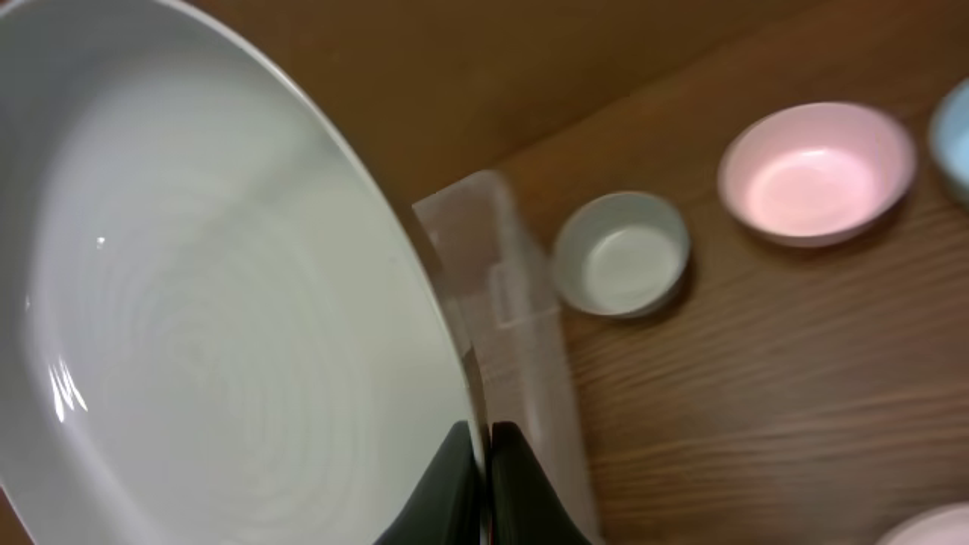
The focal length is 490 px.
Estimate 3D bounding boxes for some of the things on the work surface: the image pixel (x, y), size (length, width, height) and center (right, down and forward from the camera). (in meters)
pink bowl: [813, 174]; [0.116, 0.112, 0.046]; [0.264, -0.075, 0.398] m
gray bowl: [623, 255]; [0.115, 0.113, 0.038]; [0.129, -0.014, 0.465] m

